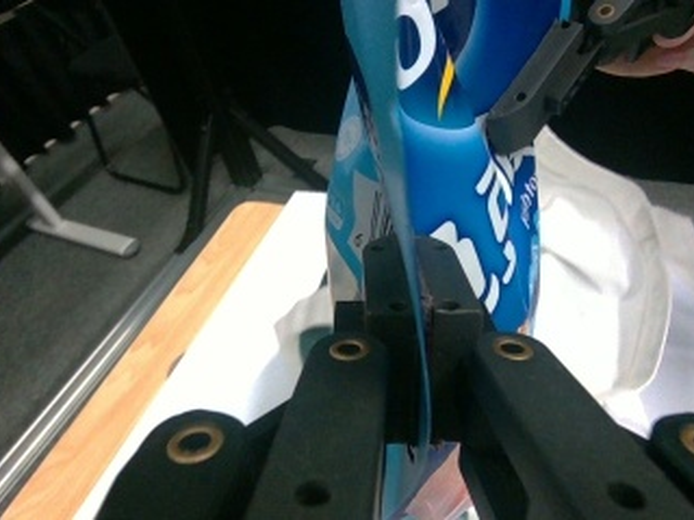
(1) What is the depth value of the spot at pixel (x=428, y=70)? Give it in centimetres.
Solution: 12.3 centimetres.
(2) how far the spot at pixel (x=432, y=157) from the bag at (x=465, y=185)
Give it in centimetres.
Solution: 1.5 centimetres.
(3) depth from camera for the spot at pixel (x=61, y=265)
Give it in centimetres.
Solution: 159.1 centimetres.
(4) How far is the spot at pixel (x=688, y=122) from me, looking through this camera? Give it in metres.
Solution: 1.121 metres.
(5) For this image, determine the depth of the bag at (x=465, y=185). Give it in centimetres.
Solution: 14.0 centimetres.
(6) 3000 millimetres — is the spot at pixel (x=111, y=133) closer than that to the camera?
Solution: Yep.
